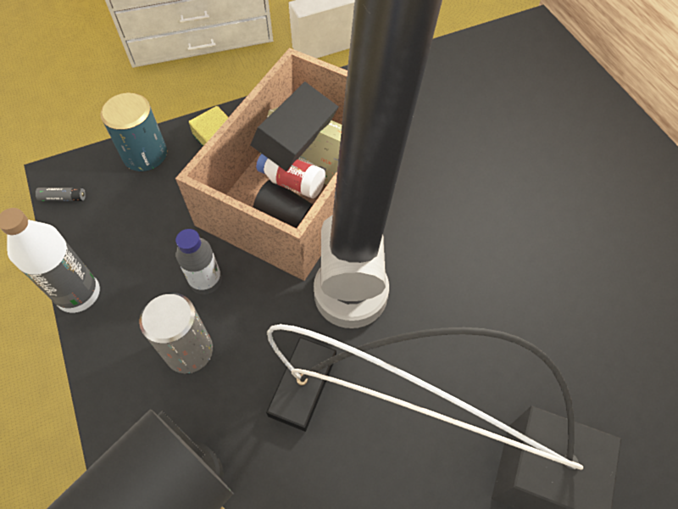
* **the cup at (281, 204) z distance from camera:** 83.3 cm.
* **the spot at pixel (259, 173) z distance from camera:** 93.6 cm.
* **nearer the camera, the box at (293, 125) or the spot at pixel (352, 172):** The spot at pixel (352, 172).
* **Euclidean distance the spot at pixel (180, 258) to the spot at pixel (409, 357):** 33.8 cm.
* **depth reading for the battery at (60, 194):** 89.5 cm.
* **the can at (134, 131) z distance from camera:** 85.9 cm.
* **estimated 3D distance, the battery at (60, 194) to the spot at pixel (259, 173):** 31.3 cm.
